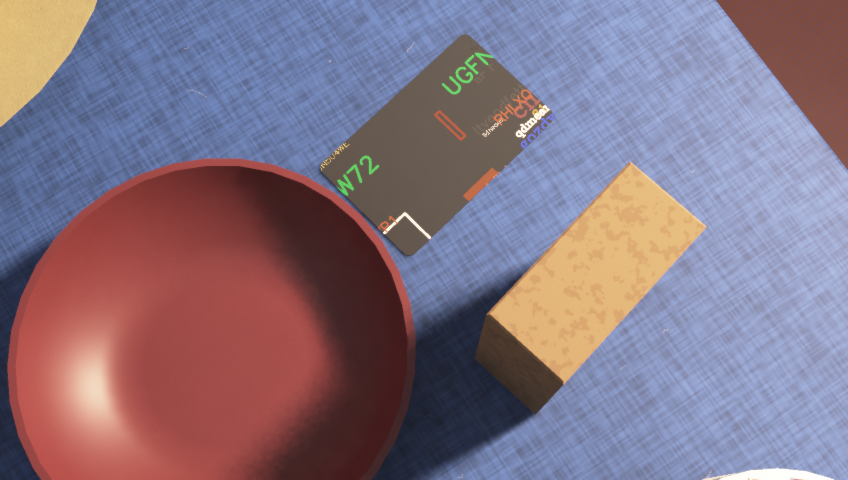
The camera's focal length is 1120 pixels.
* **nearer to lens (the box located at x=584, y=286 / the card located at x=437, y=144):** The box.
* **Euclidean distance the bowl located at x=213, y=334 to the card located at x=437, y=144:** 11.9 cm.
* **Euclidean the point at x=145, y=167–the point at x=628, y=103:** 20.1 cm.
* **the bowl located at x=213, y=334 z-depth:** 44.0 cm.
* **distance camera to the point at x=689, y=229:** 35.6 cm.
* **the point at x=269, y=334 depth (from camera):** 44.0 cm.
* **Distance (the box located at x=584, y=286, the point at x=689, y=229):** 3.9 cm.
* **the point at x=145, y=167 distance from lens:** 46.2 cm.
